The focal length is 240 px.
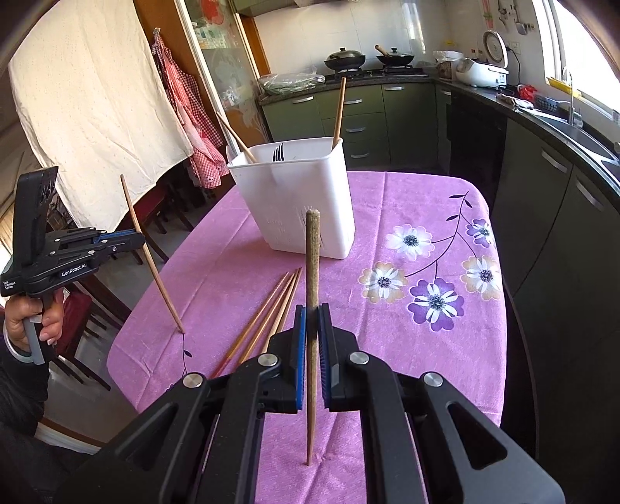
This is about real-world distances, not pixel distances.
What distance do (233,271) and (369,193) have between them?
11.15 inches

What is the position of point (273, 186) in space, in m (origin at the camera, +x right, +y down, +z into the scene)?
(-0.040, -0.081, 0.273)

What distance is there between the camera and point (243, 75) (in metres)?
1.281

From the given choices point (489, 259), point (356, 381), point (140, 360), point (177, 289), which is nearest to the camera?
point (356, 381)

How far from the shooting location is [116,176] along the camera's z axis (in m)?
0.752

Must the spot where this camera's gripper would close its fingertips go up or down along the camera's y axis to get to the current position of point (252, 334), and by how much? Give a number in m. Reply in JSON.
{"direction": "down", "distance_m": 0.064}

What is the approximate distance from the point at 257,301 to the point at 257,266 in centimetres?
6.7

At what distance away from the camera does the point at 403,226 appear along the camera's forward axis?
351 mm

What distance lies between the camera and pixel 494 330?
7.92 inches

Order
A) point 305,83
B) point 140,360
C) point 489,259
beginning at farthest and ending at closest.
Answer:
point 305,83 > point 140,360 > point 489,259

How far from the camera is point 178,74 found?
850 mm

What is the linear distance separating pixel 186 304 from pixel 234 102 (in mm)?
1356

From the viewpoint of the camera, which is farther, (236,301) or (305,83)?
(305,83)

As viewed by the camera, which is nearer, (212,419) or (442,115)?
(212,419)

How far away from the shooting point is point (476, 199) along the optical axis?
34.8 centimetres

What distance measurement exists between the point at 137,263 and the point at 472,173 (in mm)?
2735

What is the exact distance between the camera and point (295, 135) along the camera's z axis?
5.442ft

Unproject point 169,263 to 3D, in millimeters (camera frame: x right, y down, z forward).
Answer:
(-292, 17, 442)

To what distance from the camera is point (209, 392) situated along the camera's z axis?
0.066 metres

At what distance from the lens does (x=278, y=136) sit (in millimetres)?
1679

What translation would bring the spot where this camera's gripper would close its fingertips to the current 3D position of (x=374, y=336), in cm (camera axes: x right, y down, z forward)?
(7.3, 5.3, 11.8)

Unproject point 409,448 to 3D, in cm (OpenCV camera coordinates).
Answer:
(2.4, 4.5, 3.8)

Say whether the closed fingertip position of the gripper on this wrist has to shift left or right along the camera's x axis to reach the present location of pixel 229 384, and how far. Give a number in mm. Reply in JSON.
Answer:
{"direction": "left", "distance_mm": 26}

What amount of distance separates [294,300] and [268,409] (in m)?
0.245

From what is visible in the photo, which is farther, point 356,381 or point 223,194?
point 223,194

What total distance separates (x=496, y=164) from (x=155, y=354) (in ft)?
4.246

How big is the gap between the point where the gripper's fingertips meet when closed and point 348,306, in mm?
162
